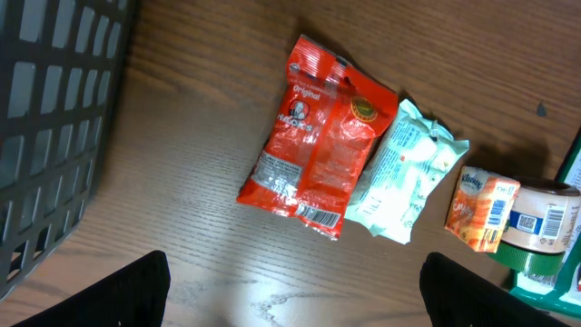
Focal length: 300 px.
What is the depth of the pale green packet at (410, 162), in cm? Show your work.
Real size ≈ 12.7 cm
Edge pixels: (368, 228), (437, 122)
Size in the image = √((437 − 368)² + (228 − 122)²) = 126 px
Depth = focal length × real size / size in the image = 300 × 12.7 / 126 = 30.2 cm
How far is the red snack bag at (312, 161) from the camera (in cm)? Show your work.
Real size ≈ 15.0 cm
Edge pixels: (292, 215), (351, 64)
Size in the image = √((351 − 292)² + (215 − 64)²) = 162 px
Depth = focal length × real size / size in the image = 300 × 15.0 / 162 = 27.8 cm
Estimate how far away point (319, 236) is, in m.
0.32
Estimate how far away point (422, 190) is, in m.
0.29
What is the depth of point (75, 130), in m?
0.20
